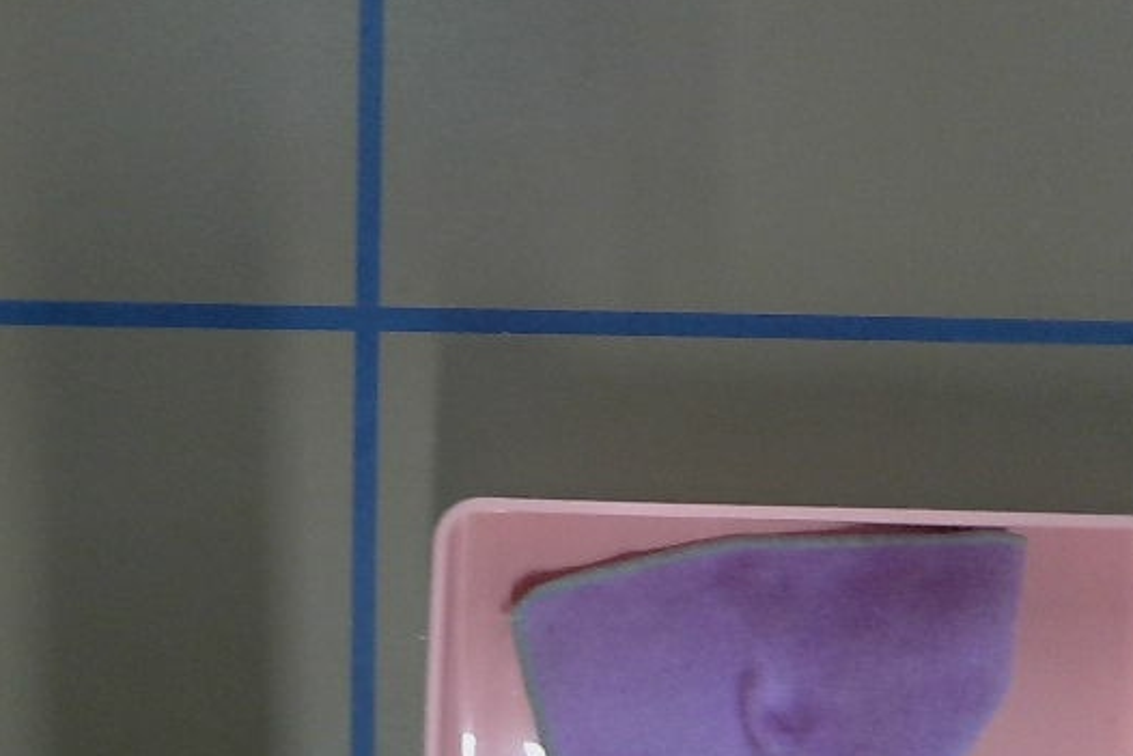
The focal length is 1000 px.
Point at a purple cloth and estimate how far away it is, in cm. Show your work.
Location: (761, 707)
Endpoints: (539, 723), (983, 723)
Size in the image = 983 - 539 = 444 px
True size ≈ 17.8 cm
Distance = focal length · true size / size in the image = 1000 · 17.8 / 444 = 40.1 cm
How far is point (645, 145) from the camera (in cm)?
41.3
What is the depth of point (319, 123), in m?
0.410
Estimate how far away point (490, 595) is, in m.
0.404
